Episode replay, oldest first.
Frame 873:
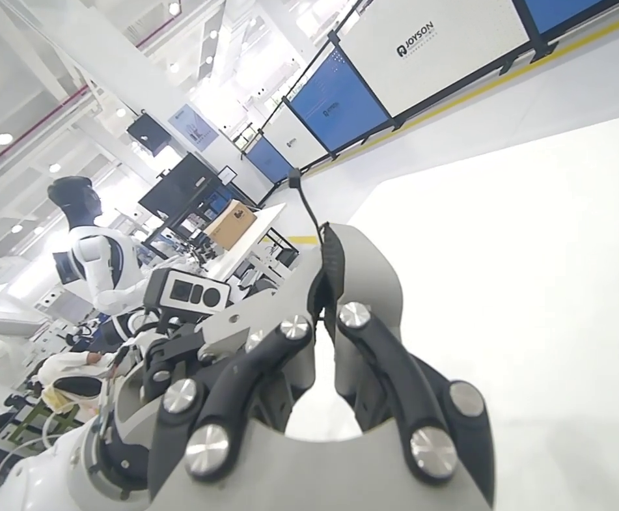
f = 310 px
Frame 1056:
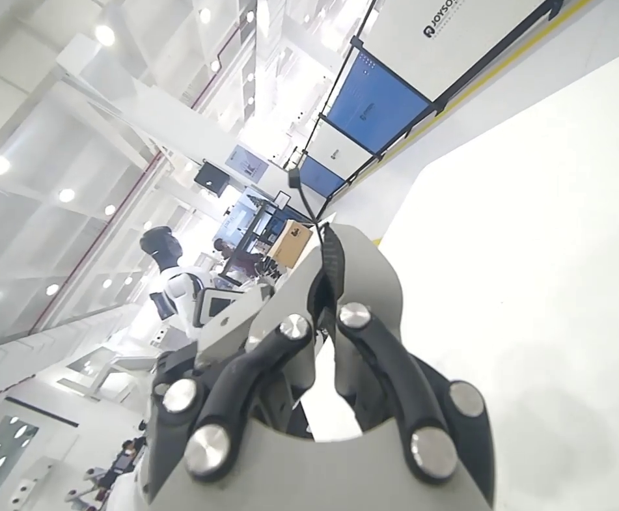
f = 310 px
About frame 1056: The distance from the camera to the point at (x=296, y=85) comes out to 5.49 m.
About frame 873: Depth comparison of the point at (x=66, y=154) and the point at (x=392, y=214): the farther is the point at (x=66, y=154).
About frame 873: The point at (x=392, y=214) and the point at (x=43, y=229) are 6.68 m apart.
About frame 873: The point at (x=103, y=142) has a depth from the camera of 5.10 m.
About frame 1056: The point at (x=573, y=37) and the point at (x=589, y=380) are 2.09 m apart.
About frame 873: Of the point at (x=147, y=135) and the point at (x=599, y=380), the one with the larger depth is the point at (x=147, y=135).
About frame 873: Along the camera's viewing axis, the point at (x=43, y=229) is 5.32 m out.
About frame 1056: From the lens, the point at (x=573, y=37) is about 1.39 m away.
